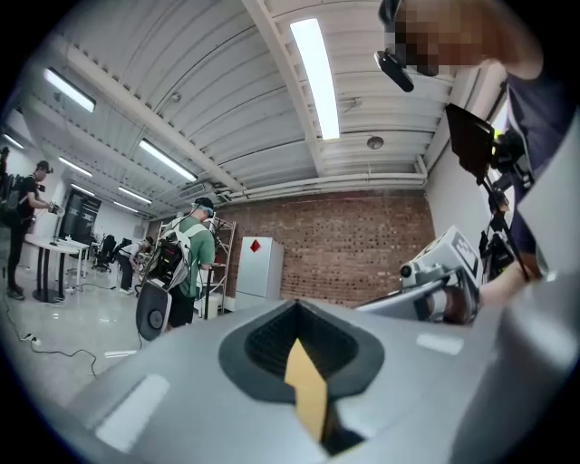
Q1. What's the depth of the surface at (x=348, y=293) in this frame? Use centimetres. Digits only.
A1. 195.6

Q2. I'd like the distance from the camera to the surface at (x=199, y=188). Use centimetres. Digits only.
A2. 278.7

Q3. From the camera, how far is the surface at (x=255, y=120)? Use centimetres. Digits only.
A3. 152.3

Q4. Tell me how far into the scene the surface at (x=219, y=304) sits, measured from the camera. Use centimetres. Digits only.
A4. 252.7

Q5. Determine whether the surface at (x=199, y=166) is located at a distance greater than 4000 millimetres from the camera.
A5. No.

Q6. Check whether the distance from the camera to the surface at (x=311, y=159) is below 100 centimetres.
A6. No.

